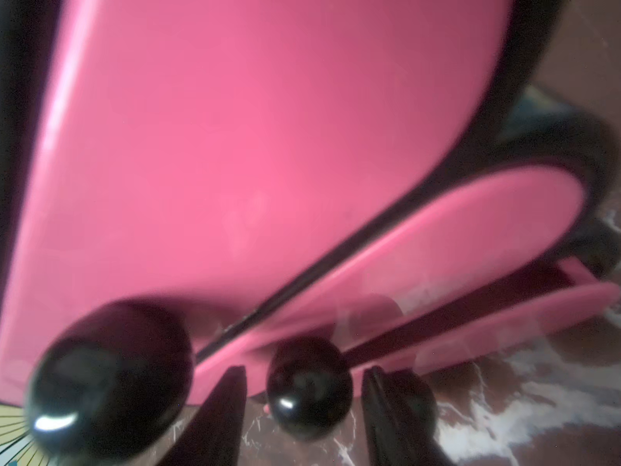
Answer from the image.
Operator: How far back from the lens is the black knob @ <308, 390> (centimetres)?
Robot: 8.5
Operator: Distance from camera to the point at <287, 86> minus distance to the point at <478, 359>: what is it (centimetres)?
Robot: -10.3
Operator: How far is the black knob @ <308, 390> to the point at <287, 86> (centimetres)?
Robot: 8.2
